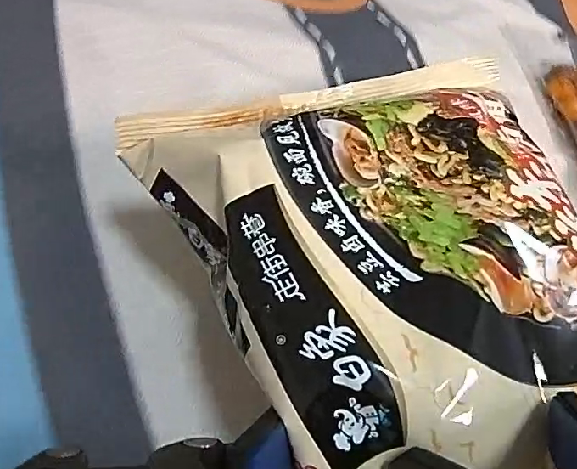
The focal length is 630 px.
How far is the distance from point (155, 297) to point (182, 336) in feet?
0.056

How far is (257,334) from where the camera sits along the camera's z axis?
0.149 meters

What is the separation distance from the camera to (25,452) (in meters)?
0.185

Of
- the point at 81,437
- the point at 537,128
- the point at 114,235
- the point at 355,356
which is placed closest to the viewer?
the point at 355,356

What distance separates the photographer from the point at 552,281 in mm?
157

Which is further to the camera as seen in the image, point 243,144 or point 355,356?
point 243,144

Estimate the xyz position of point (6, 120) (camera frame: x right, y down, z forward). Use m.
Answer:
(-0.121, -0.048, 0.246)

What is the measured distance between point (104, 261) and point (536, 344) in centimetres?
15.3

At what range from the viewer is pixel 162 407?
205mm

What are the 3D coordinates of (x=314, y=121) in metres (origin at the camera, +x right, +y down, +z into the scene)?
(0.007, -0.031, 0.173)

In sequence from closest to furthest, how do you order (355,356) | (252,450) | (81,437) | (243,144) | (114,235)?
(252,450)
(355,356)
(243,144)
(81,437)
(114,235)

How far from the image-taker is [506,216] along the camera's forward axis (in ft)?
0.537

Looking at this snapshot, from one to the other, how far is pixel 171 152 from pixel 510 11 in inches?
11.92

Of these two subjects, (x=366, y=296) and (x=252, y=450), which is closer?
(x=252, y=450)

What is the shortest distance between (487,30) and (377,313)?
0.278m

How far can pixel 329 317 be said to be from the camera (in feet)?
0.476

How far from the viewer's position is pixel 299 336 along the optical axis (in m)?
0.144

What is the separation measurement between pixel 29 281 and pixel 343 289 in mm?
126

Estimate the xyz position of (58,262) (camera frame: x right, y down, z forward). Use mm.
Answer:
(-85, 9, 222)

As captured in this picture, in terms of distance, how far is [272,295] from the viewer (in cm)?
15.1

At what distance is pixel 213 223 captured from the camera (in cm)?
16.8

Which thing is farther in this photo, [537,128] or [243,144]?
[537,128]

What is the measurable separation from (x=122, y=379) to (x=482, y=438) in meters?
0.124
